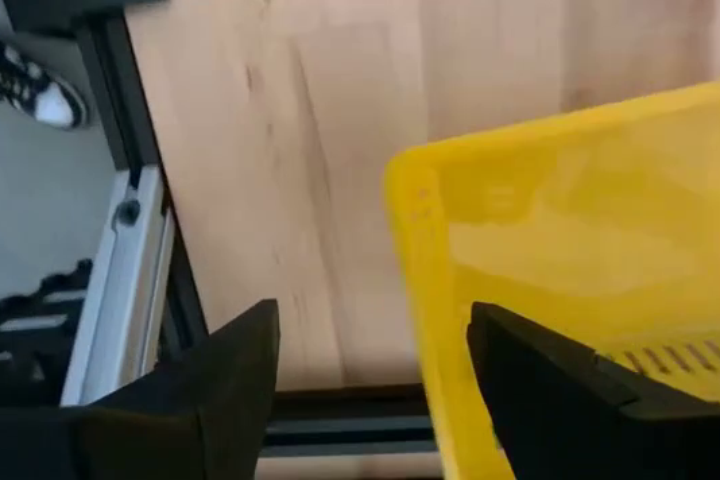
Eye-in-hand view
Sideways move to line up with the yellow basket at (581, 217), please. (in centimetres)

For the yellow basket: 7.9 cm right.

What advance is still needed to bring the fingertips level with the yellow basket, in centimetres?

5.8 cm in the pointing direction.

